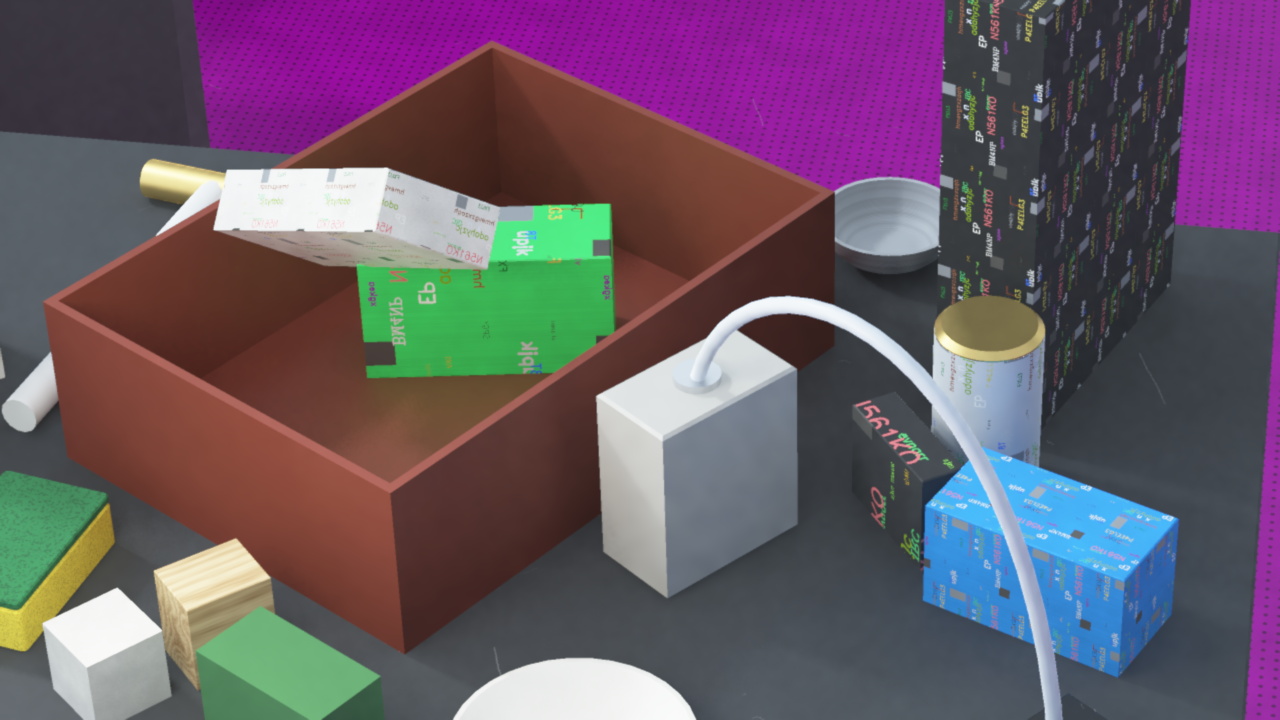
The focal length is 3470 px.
Relative to the camera, the box at (1073, 555) sits at a depth of 1.97 m.
By my estimate, the spot at (430, 464) is 1.98 m from the camera.
The depth at the can at (991, 375) is 2.06 m.
The depth at the bowl at (887, 224) is 2.37 m.
The distance separating the box at (1073, 555) and the can at (991, 375) is roughly 0.14 m.
Measured from the camera, the spot at (45, 381) is 2.22 m away.
The photo places the block at (208, 599) at a depth of 1.98 m.
The spot at (374, 90) sits 4.05 m from the camera.
